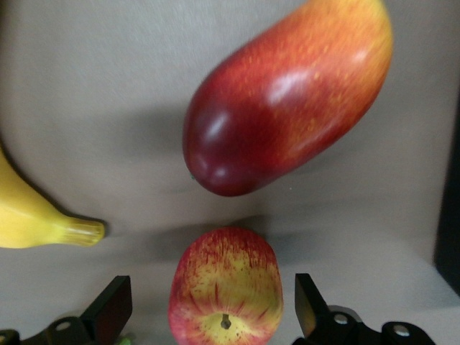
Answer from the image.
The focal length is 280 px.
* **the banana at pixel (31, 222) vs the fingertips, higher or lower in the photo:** higher
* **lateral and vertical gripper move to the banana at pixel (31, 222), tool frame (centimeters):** left 11.6, up 3.2
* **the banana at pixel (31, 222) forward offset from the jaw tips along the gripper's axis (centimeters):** 1.2
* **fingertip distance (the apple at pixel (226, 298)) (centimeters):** 1.4
